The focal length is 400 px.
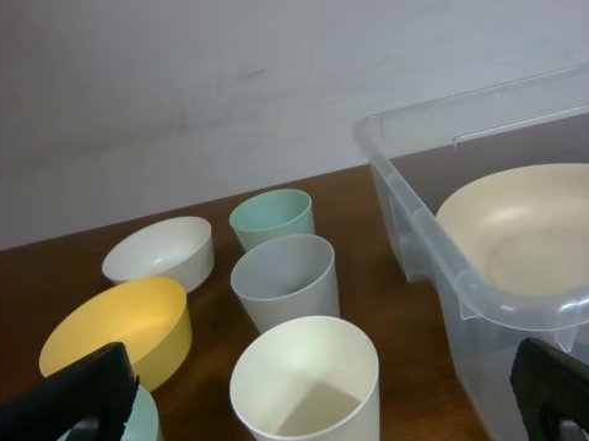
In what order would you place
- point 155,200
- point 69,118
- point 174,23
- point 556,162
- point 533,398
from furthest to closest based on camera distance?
1. point 155,200
2. point 69,118
3. point 174,23
4. point 556,162
5. point 533,398

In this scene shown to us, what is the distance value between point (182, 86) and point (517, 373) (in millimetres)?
565

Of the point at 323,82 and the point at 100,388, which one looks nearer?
the point at 100,388

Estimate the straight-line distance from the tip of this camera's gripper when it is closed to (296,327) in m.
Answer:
0.143

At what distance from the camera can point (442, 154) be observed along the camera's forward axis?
381 mm

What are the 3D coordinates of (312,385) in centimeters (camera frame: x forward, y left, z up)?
(25.0, -1.2, -10.4)

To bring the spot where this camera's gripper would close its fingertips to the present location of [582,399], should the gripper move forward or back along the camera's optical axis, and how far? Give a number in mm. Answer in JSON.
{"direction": "back", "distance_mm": 28}

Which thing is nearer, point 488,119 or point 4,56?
point 488,119

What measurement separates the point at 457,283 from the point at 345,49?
471 mm

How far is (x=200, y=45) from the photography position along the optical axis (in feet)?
1.778

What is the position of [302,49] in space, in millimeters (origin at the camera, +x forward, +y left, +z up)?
(544, -12, 234)

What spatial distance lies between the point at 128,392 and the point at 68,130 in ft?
1.957

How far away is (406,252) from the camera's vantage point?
35.5cm

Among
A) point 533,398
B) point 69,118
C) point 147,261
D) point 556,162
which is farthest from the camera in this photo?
point 69,118

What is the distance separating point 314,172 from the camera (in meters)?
0.630

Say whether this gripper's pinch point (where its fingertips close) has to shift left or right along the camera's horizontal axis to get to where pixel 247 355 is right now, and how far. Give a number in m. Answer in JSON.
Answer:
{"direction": "left", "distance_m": 0.033}

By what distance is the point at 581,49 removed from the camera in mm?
546

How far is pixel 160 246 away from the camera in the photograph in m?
0.494

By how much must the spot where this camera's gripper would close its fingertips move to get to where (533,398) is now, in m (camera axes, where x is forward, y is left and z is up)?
(-0.012, -0.046, -0.006)

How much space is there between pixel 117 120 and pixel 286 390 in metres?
0.489

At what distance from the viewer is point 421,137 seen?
0.370m

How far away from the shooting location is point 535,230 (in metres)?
0.333

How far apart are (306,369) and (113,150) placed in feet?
1.619

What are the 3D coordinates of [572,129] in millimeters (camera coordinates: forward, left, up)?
(374, -278, 92)

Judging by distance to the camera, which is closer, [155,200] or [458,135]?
[458,135]

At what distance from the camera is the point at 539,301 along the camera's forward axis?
133 millimetres

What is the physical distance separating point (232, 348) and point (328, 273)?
13.3cm
